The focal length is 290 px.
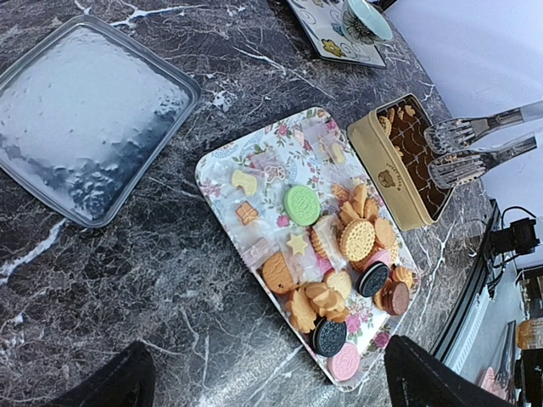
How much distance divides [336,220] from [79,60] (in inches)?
12.97

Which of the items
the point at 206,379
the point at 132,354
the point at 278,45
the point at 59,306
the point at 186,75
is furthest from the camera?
the point at 278,45

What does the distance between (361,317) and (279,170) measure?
0.199 meters

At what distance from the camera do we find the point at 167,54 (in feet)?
0.948

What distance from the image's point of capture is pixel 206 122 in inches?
11.43

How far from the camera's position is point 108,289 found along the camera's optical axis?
0.667 ft

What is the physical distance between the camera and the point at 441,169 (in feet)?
1.251

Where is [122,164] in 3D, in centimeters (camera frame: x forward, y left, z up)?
(23.4, 12.4, 3.6)

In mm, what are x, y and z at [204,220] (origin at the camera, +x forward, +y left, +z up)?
(261, 54, -15)

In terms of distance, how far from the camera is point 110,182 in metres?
0.225

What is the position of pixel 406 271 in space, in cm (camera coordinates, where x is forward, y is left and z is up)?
(36.1, -19.6, -9.2)

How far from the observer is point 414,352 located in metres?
0.074

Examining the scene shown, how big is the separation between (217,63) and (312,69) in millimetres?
161

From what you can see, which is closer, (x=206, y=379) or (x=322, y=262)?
(x=206, y=379)

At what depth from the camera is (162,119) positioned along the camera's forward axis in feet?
0.866

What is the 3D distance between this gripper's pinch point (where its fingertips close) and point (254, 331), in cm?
17.4

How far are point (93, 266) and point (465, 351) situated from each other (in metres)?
0.627

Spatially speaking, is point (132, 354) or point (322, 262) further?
point (322, 262)

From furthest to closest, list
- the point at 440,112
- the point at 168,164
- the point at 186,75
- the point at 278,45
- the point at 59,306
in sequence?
1. the point at 440,112
2. the point at 278,45
3. the point at 186,75
4. the point at 168,164
5. the point at 59,306

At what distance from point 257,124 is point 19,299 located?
294mm

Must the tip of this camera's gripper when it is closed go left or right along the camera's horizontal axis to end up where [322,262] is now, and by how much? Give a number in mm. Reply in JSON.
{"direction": "right", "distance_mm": 60}

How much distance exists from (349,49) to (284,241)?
1.291ft

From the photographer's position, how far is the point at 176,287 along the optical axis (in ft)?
0.761

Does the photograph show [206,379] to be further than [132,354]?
Yes

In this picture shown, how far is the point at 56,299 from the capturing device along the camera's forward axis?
179 millimetres

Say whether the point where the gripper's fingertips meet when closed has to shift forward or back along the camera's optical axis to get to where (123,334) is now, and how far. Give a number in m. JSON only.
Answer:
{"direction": "forward", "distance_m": 0.106}

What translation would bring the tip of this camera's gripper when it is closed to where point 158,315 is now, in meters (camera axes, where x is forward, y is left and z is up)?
(0.125, 0.089, -0.037)
